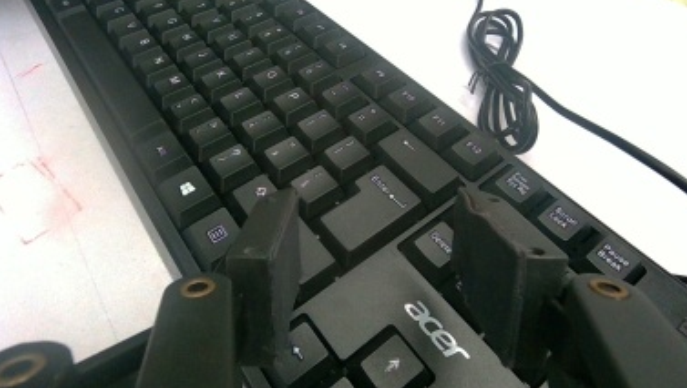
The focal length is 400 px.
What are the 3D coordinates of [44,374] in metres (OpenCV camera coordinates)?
(-0.040, 0.024, 0.052)

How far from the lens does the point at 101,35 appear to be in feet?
0.672

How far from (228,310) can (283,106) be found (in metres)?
0.120

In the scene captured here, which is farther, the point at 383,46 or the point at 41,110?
the point at 383,46

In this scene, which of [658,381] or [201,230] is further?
[201,230]

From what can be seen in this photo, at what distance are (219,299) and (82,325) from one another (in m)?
0.099

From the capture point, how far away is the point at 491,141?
16.1 cm

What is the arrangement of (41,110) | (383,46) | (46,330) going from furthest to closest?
(383,46) > (41,110) > (46,330)

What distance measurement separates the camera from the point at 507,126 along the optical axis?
19.3cm

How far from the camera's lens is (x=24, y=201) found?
0.163 metres

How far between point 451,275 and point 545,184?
5.4 cm

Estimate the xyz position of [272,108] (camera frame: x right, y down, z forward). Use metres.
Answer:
(-0.031, -0.037, 0.174)

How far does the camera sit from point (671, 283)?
0.417 ft

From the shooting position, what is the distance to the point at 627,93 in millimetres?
218

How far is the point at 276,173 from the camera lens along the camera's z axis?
15.0 cm

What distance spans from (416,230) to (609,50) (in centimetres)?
20.1

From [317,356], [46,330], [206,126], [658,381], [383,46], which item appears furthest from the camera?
[383,46]

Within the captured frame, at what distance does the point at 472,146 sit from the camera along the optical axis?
15.6 cm

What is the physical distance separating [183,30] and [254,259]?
179mm

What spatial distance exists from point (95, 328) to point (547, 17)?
11.97 inches

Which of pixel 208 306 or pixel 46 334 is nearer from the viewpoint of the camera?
pixel 208 306

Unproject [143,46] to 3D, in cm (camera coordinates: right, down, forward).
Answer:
(-10.0, -7.3, 19.6)

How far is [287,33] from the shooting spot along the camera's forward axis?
201 millimetres
